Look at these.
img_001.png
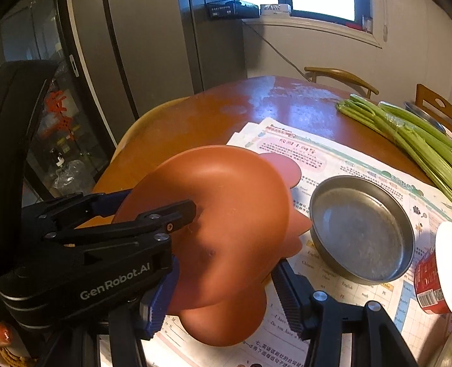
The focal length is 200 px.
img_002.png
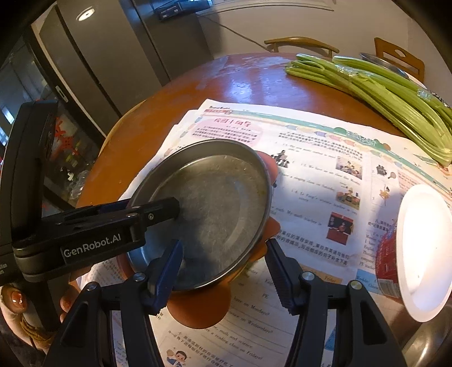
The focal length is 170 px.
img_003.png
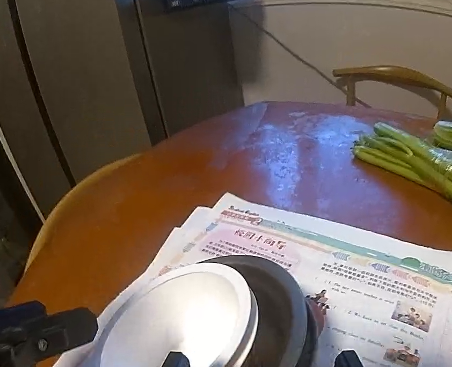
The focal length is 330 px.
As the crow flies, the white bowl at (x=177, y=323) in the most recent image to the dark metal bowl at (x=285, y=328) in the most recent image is 3.1 in.
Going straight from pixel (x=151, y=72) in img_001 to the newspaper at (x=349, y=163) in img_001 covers 38.1 in.
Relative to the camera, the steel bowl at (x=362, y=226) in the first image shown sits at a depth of 7.0 in.
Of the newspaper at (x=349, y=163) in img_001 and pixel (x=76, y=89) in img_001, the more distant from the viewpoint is pixel (x=76, y=89) in img_001.
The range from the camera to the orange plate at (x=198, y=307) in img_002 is 3.9 in.
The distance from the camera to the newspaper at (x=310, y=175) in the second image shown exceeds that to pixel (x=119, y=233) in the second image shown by 3.3 in.
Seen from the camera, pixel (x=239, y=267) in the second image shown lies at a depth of 4.2 in.
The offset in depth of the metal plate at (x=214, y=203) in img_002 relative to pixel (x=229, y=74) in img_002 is -8.6 in.
